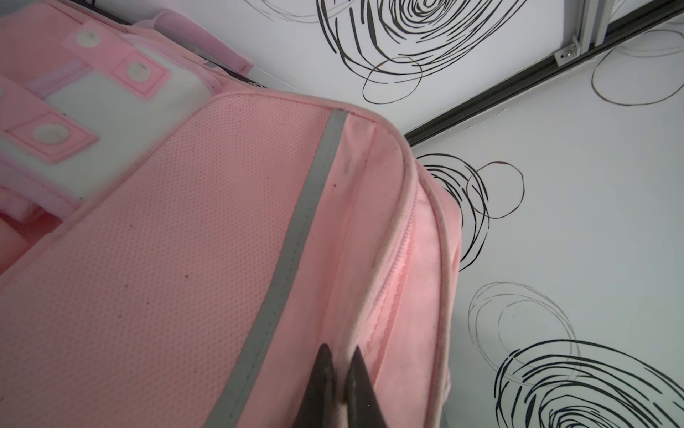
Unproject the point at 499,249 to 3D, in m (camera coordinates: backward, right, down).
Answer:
(-0.544, 0.364, 0.068)

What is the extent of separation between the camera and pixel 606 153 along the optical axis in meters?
0.439

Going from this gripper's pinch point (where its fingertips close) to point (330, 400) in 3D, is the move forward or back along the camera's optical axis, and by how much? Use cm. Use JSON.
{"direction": "back", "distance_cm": 2.5}

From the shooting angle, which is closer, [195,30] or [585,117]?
[195,30]

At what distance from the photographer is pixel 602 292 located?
0.437 metres

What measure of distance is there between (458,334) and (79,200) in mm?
700

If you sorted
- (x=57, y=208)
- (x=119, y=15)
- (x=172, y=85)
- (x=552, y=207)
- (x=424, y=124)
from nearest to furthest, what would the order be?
1. (x=57, y=208)
2. (x=172, y=85)
3. (x=119, y=15)
4. (x=552, y=207)
5. (x=424, y=124)

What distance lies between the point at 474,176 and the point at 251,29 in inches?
21.22

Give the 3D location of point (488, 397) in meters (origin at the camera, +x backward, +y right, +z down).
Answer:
(-0.549, 0.343, 0.387)

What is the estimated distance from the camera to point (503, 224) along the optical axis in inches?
21.29

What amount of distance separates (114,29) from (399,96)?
0.455m

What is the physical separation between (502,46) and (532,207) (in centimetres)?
30.3

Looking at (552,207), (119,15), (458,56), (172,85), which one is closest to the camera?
(172,85)

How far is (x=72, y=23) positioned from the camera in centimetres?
18.0

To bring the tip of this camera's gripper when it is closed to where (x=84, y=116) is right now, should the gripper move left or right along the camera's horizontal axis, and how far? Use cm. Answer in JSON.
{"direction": "left", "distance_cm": 17.8}

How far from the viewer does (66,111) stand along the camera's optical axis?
0.538 feet

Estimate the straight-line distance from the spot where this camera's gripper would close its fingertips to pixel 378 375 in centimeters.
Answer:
3.4

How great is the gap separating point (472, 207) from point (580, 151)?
0.693 ft

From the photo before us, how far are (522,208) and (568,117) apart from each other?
0.604 feet

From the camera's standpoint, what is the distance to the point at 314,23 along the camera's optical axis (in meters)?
0.331

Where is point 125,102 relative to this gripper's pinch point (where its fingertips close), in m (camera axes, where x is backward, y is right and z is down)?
(-0.085, -0.160, -0.132)

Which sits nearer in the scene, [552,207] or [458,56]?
[458,56]

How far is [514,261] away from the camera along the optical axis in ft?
1.723

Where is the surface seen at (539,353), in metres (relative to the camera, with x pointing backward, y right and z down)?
(-0.493, 0.415, 0.264)

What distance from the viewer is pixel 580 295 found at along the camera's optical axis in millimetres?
456

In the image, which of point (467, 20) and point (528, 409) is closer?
point (467, 20)

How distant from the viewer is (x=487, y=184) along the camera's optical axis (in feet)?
1.847
